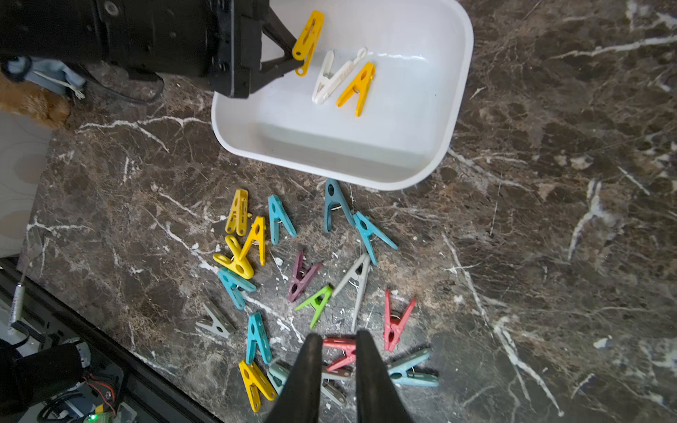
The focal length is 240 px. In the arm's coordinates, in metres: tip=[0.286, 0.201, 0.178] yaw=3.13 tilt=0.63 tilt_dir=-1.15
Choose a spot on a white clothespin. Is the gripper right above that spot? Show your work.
White clothespin: at (328, 83)
Spot straight below the gripper: (383, 277)
Offset right in the image ≈ -0.059 m
Offset up in the image ≈ 0.204 m
Image right, in the arm's axes = (cos(yaw), sin(yaw)) = (cos(3.13), sin(3.13)) = (-1.000, 0.012)
Image up, in the arm's axes = (-sin(yaw), cos(yaw)) = (-0.012, -1.000)
Move = offset right * image right + offset up * image up = -0.059 * (-1.000, 0.012) + 0.204 * (-0.012, -1.000) = (0.057, -0.205) m
New position = tip + move = (0.286, 0.201) + (0.057, -0.205) = (0.343, -0.004) m
Length of the move = sqrt(0.057^2 + (-0.205)^2) = 0.213 m
Lined up (within 0.02 m)? 0.213 >= 0.02, so no
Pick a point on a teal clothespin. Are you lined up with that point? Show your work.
Teal clothespin: at (233, 281)
Spot straight below the gripper: (383, 277)
Offset right in the image ≈ -0.185 m
Offset up in the image ≈ -0.013 m
Image right, in the arm's axes = (cos(yaw), sin(yaw)) = (cos(3.13), sin(3.13)) = (-1.000, 0.012)
Image up, in the arm's axes = (-sin(yaw), cos(yaw)) = (-0.012, -1.000)
Move = offset right * image right + offset up * image up = -0.185 * (-1.000, 0.012) + (-0.013) * (-0.012, -1.000) = (0.185, 0.011) m
New position = tip + move = (0.286, 0.201) + (0.185, 0.011) = (0.471, 0.212) m
Length of the move = sqrt(0.185^2 + 0.011^2) = 0.185 m
Lined up (within 0.02 m)? 0.185 >= 0.02, so no
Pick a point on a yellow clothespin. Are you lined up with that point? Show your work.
Yellow clothespin: at (360, 84)
Spot straight below the gripper: (383, 277)
Offset right in the image ≈ -0.021 m
Offset up in the image ≈ 0.198 m
Image right, in the arm's axes = (cos(yaw), sin(yaw)) = (cos(3.13), sin(3.13)) = (-1.000, 0.012)
Image up, in the arm's axes = (-sin(yaw), cos(yaw)) = (-0.012, -1.000)
Move = offset right * image right + offset up * image up = -0.021 * (-1.000, 0.012) + 0.198 * (-0.012, -1.000) = (0.019, -0.198) m
New position = tip + move = (0.286, 0.201) + (0.019, -0.198) = (0.305, 0.003) m
Length of the move = sqrt(0.019^2 + (-0.198)^2) = 0.199 m
Lined up (within 0.02 m)? 0.199 >= 0.02, so no
